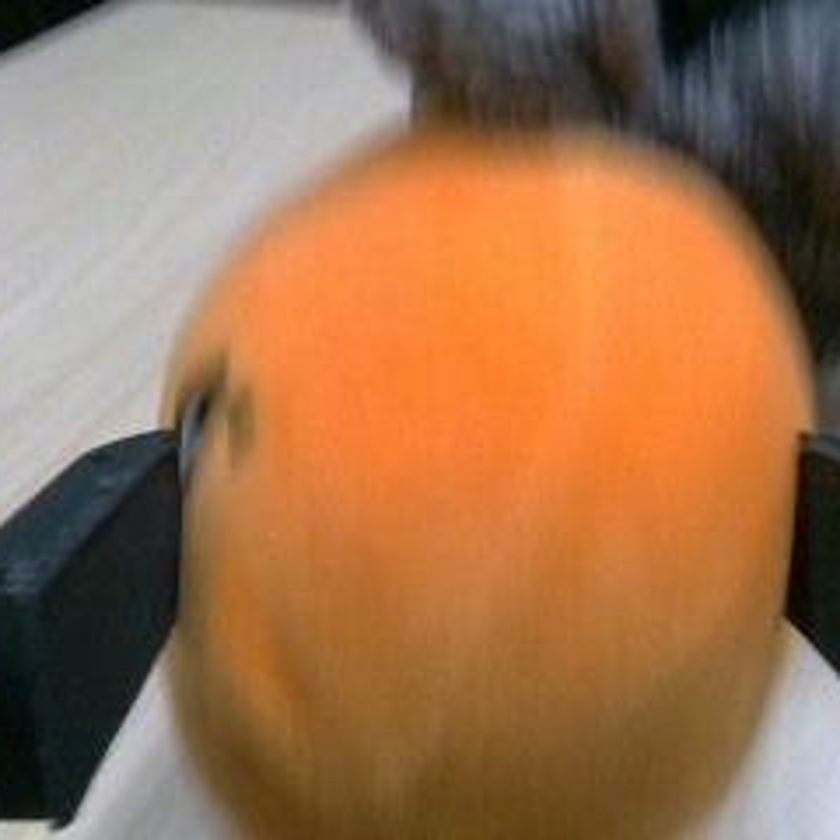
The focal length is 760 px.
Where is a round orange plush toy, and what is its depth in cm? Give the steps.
Location: (488, 407)
Opposite edges: (187, 483), (792, 483)
Apparent size = 792 - 187 = 605 px
Physical size: about 7.2 cm
Depth = focal length * physical size / apparent size = 760 * 7.2 / 605 = 9.0 cm
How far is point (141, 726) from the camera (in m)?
0.171
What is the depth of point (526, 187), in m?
0.114
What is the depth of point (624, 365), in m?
0.095
